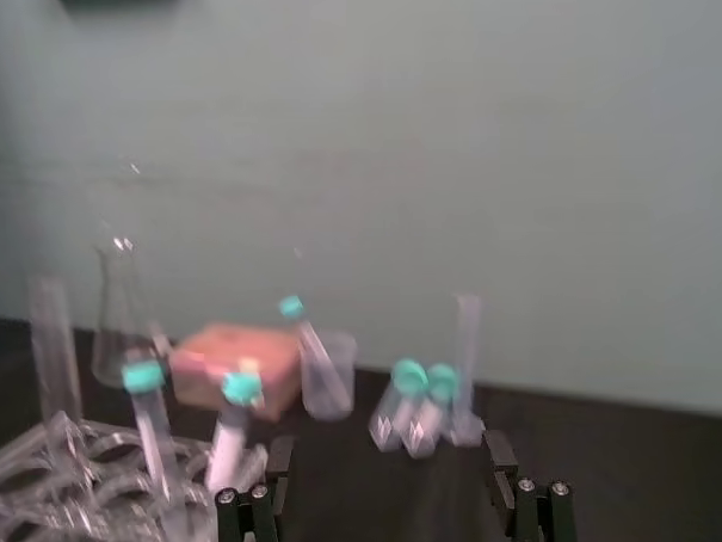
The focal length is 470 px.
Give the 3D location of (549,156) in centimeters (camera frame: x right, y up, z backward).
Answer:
(22.6, 13.7, -56.6)

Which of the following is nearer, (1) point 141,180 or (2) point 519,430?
(2) point 519,430

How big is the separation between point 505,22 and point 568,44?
0.245 feet

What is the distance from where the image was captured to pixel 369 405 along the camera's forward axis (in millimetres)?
574

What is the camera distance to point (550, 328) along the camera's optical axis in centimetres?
63.8

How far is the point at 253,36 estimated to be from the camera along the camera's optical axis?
0.633m

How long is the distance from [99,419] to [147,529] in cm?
19.8

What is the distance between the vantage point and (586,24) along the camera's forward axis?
0.515 meters

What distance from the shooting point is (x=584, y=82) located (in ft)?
1.740

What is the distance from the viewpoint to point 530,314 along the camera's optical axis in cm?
63.9

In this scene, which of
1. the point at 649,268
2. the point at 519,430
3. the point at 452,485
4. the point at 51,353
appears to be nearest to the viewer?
the point at 452,485

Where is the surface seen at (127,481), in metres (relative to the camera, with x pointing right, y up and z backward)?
(-0.212, -0.191, -0.418)

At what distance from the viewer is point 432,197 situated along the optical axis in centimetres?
62.5

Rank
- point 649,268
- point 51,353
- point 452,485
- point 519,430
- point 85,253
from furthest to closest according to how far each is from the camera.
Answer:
point 85,253 > point 51,353 > point 649,268 > point 519,430 > point 452,485

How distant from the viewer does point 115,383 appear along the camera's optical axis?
0.594m

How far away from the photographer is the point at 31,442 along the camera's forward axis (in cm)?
46.9

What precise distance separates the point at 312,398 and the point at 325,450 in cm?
7.4

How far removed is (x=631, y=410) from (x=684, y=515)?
189 mm

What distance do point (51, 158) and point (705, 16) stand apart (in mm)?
937

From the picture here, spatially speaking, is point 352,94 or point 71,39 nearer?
point 352,94

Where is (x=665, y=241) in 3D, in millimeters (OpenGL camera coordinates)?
(364, 35, -558)

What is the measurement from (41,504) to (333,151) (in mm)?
500

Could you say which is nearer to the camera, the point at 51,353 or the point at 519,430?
the point at 519,430
